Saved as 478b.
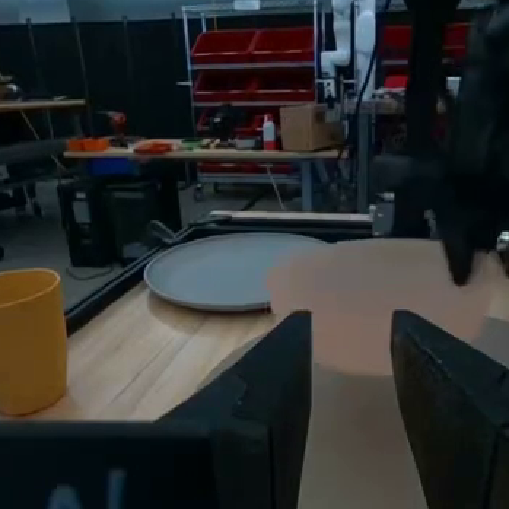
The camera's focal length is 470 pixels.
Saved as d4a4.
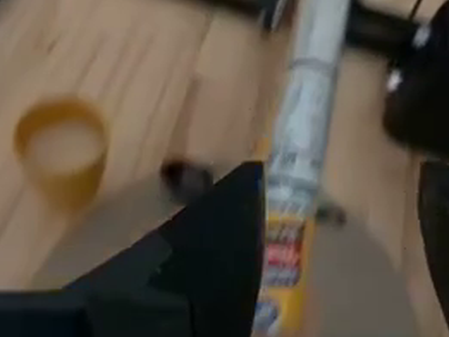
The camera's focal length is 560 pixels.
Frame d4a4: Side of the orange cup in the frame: left.
